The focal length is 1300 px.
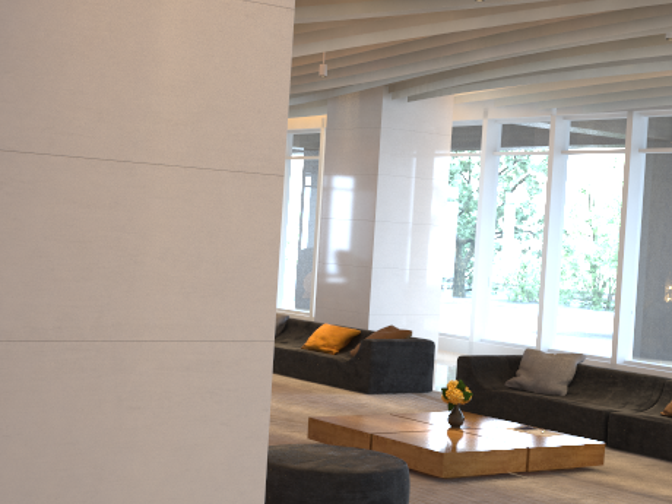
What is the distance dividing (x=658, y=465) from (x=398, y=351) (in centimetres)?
401

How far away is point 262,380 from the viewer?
4851mm

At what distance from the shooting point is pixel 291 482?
7.15m

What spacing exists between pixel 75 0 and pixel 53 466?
157 cm

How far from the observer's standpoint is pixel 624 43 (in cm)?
1238

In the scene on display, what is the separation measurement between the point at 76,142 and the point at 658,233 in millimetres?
13486

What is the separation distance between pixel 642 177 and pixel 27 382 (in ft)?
45.4

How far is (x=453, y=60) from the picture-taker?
44.4 feet

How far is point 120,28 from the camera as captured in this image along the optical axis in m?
4.44

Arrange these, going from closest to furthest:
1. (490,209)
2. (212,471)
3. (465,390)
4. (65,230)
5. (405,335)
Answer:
(65,230), (212,471), (465,390), (405,335), (490,209)

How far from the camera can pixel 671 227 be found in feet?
54.8

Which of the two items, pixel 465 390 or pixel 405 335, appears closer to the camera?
pixel 465 390

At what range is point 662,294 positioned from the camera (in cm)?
1676

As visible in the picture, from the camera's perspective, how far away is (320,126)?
74.2ft

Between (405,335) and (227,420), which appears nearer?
(227,420)

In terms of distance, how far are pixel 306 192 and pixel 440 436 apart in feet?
45.8

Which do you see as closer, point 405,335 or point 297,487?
point 297,487

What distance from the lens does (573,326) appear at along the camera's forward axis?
1797 centimetres

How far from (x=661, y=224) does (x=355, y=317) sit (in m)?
4.18

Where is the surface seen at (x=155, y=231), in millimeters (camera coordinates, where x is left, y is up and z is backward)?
(637, 72, -4553)

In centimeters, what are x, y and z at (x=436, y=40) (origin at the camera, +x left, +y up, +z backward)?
(-103, 219, -1345)

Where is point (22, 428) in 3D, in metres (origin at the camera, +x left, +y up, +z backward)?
(1.05, -0.59, -4.29)

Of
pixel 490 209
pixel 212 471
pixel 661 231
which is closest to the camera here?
pixel 212 471
